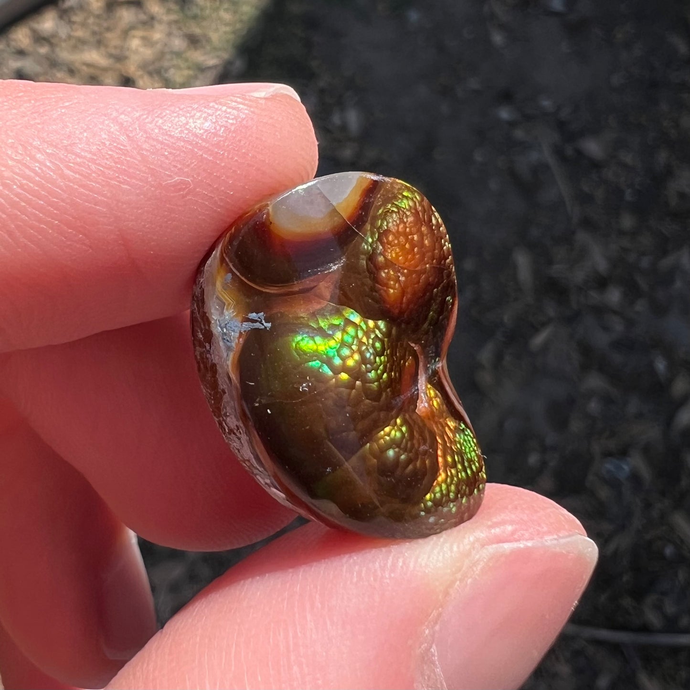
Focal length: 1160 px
Q: How much jaw opening does the polished gemstone require in mm? A rough figure will do. Reply in plain English.
A: Approximately 17 mm.
Q: I'm curious how long the polished gemstone is. Use mm. A rough figure will do. Reply in plain English.
A: 24 mm end to end.
